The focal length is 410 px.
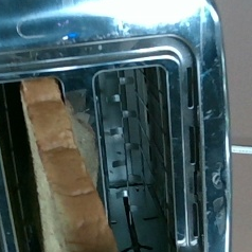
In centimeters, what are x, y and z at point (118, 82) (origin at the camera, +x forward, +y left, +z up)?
(32.8, 0.7, 3.5)

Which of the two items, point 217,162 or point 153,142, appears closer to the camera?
point 217,162

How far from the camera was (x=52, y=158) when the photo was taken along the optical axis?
18.0cm

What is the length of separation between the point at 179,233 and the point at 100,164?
0.351 feet

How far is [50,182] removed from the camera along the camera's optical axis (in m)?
0.171

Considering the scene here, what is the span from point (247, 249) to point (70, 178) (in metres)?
0.338

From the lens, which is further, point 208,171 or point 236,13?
point 236,13

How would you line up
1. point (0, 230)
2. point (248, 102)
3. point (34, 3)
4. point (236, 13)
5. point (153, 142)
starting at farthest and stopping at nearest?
point (248, 102) → point (236, 13) → point (153, 142) → point (0, 230) → point (34, 3)

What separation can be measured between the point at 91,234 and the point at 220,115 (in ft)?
0.322

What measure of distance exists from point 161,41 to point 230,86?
216 millimetres

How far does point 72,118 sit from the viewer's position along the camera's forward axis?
22.0 centimetres

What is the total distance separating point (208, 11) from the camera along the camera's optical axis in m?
0.198

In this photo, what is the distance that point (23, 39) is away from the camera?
18.9cm

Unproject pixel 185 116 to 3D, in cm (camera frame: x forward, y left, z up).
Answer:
(21.6, -3.1, 0.5)

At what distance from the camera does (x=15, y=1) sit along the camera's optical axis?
0.606 ft

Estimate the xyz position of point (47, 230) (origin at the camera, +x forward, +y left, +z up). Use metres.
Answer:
(0.188, 0.036, -0.048)

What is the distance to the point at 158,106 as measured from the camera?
0.757ft

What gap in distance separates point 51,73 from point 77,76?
13mm

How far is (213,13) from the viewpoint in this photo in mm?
199

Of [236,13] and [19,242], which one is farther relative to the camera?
[236,13]

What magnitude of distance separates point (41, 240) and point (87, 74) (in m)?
0.114

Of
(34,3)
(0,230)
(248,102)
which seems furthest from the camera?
(248,102)

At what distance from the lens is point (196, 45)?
20.1cm
